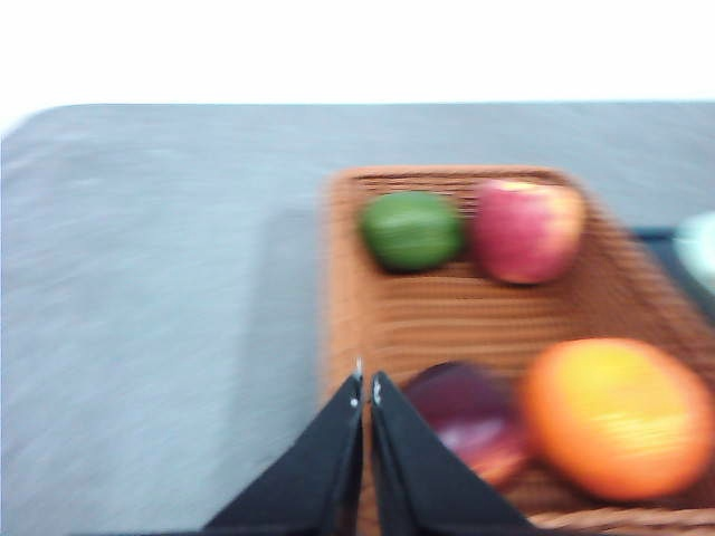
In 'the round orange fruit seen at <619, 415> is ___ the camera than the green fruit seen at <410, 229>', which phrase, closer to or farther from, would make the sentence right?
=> closer to
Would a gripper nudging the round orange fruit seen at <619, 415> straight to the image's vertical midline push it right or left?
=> left
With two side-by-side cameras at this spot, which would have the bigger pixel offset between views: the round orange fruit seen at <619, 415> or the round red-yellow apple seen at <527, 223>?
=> the round orange fruit
